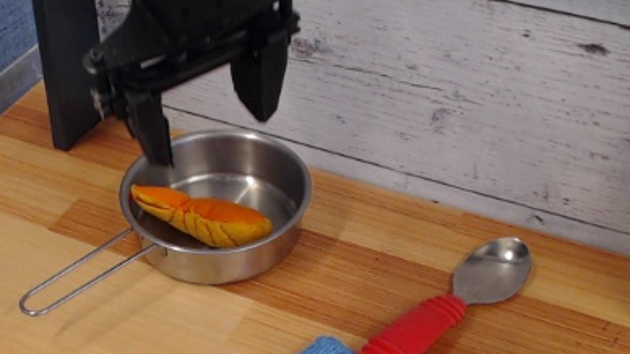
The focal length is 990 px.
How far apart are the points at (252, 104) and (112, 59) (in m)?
0.090
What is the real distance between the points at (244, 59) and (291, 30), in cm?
2.7
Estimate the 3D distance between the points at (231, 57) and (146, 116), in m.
0.049
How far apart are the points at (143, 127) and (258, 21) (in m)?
0.070
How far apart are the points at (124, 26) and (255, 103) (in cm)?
8.1
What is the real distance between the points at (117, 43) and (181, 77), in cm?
3.4
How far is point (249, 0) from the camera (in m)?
0.430
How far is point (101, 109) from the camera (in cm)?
42.8
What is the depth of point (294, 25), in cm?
45.1
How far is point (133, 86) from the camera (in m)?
0.424
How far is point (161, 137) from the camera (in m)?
0.448
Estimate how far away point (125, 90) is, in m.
0.424
